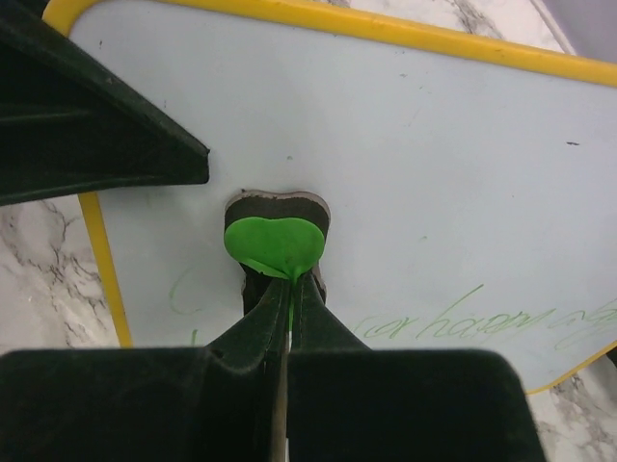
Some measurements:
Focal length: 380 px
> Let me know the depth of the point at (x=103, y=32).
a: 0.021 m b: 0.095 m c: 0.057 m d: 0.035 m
b
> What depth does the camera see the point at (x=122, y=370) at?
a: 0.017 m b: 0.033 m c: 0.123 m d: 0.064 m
b
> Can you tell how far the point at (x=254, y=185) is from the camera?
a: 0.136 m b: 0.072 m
a
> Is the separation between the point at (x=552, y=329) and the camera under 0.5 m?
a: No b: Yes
b
